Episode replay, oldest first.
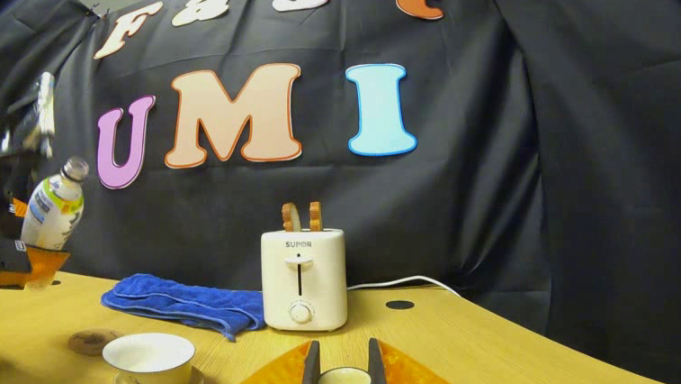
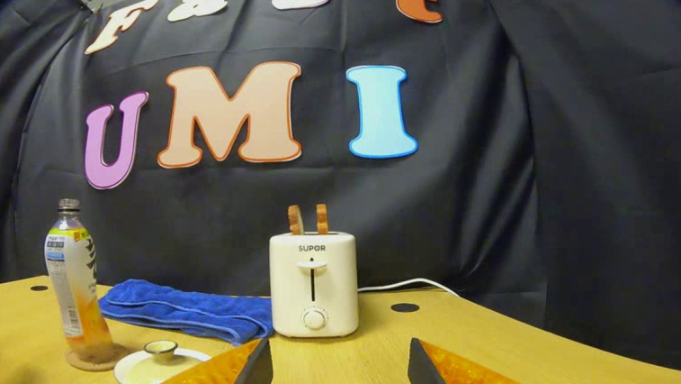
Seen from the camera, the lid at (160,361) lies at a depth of 25 cm.
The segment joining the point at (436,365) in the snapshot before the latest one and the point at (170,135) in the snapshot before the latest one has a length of 85 cm.
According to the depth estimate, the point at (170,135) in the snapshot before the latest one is 71 cm from the camera.
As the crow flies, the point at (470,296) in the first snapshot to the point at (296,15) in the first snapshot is 111 cm.
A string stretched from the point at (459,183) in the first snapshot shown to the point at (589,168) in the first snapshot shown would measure 33 cm.
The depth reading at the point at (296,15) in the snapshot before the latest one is 81 cm.
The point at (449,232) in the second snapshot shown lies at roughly 65 cm from the camera.
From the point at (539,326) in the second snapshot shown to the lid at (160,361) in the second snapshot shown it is 81 cm.
